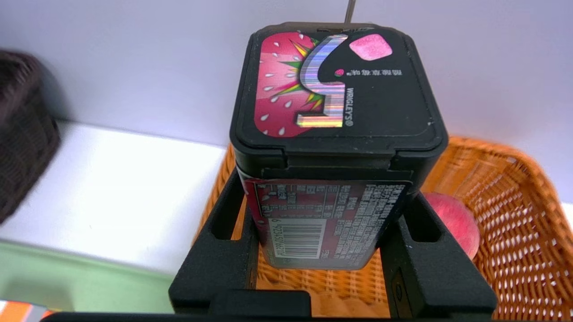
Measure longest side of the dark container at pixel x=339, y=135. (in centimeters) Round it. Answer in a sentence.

It's about 9 centimetres long.

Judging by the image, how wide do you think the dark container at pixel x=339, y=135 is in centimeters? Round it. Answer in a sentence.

I'd put it at 5 centimetres.

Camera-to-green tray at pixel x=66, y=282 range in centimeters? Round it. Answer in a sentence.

The camera is 28 centimetres from the green tray at pixel x=66, y=282.

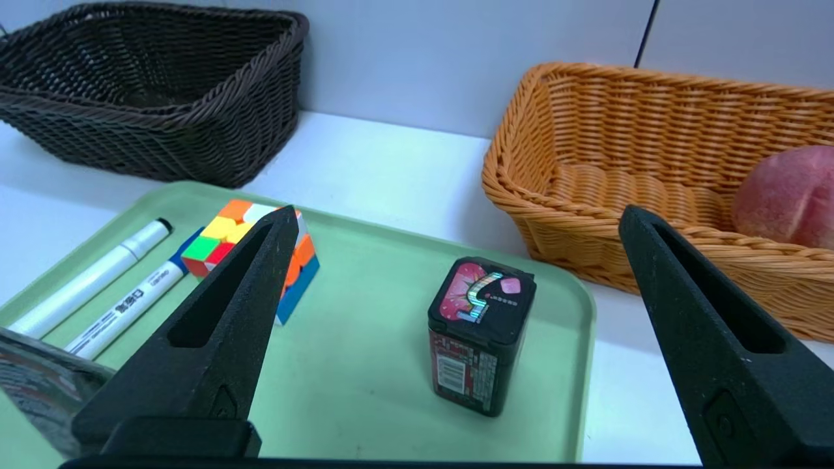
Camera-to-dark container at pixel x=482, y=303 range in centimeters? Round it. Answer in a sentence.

The camera is 20 centimetres from the dark container at pixel x=482, y=303.

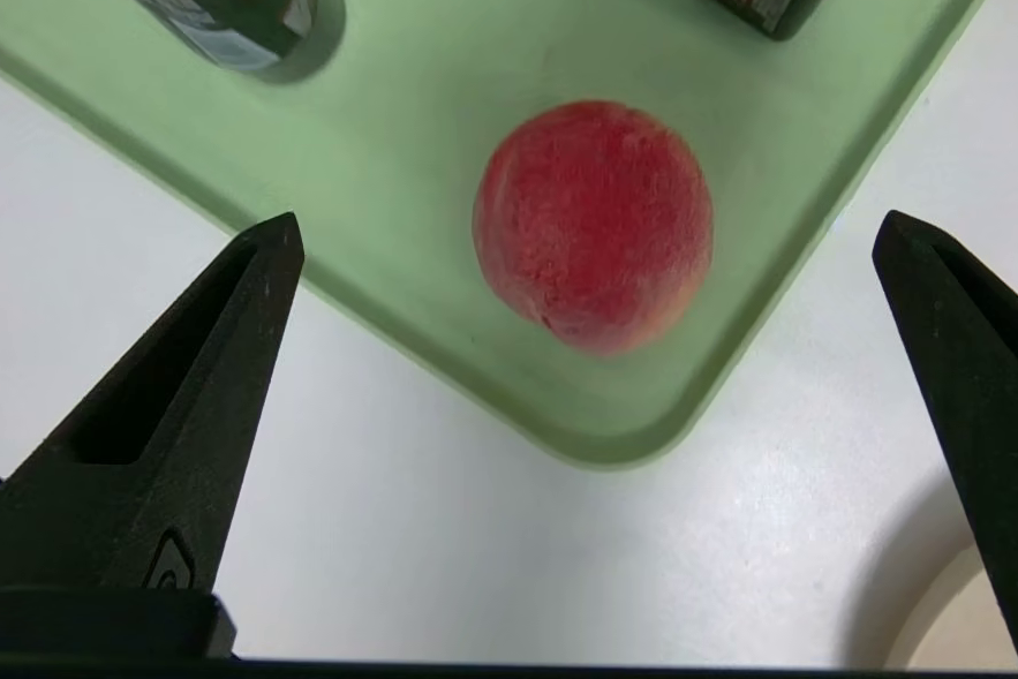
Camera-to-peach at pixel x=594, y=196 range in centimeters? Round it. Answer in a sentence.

The camera is 19 centimetres from the peach at pixel x=594, y=196.

